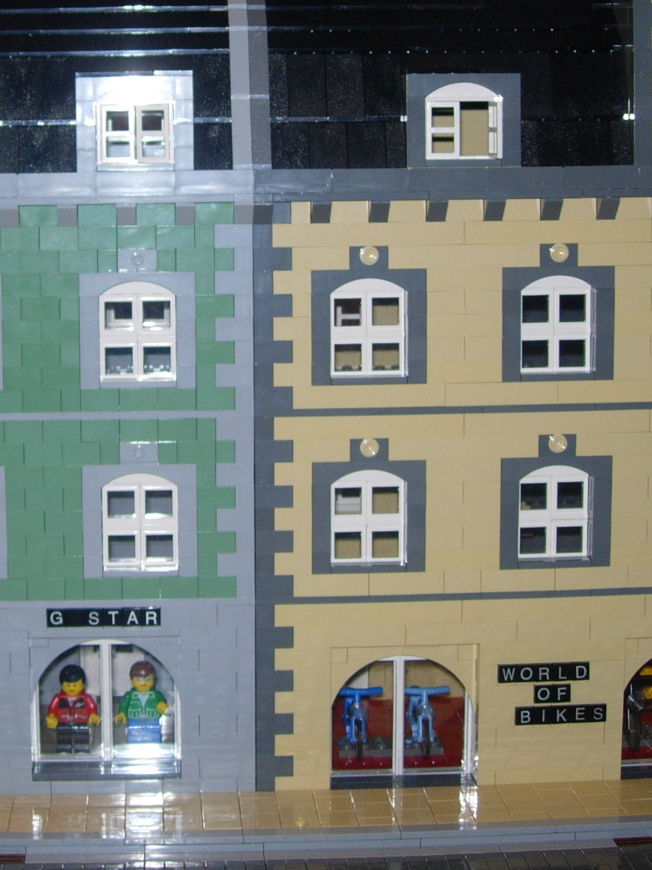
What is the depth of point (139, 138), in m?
0.715
